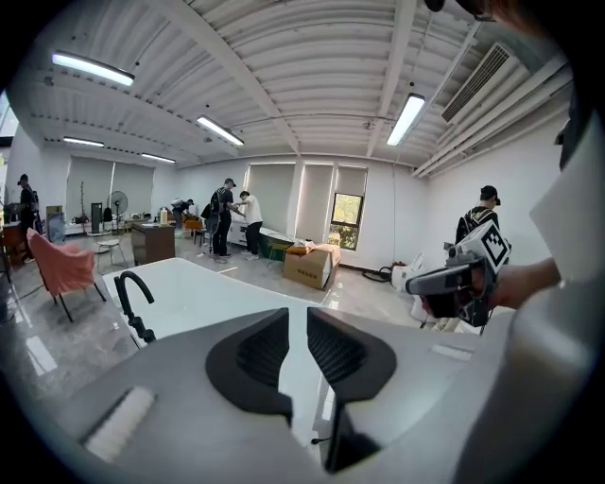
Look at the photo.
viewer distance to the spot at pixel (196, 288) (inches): 42.2
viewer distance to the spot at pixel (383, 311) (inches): 69.5
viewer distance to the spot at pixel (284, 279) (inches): 95.6
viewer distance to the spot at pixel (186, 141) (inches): 111.9
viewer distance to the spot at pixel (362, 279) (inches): 114.3
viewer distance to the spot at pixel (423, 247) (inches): 114.6
